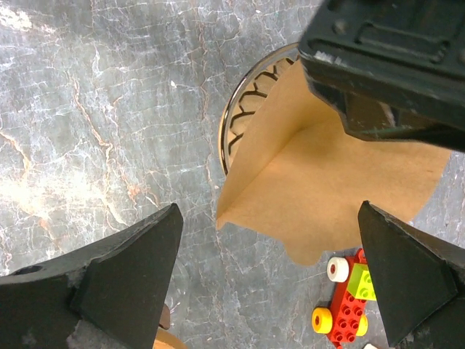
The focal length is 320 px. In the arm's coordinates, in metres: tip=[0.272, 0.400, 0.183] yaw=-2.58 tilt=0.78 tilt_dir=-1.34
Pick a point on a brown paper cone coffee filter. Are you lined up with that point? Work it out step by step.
Brown paper cone coffee filter: at (286, 147)
Spot straight below the gripper: (218, 166)
Gap right in the picture ~ 0.024 m
Gap up in the picture ~ 0.027 m
Picture right, in the arm's axes = (cos(yaw), sin(yaw)) = (cos(-2.58), sin(-2.58)) = (-0.846, -0.533)
Picture up, in the arm's axes = (-sin(yaw), cos(yaw)) = (0.533, -0.846)
Move = gap right * picture right + gap up * picture up = 0.024 * (-0.846, -0.533) + 0.027 * (0.533, -0.846) = (-0.006, -0.036) m
New position = tip + move = (0.272, 0.400) + (-0.006, -0.036) = (0.266, 0.364) m
Distance to move = sqrt((-0.006)**2 + (-0.036)**2) = 0.036 m
Lined up (within 0.02 m)? 0.036 >= 0.02, so no
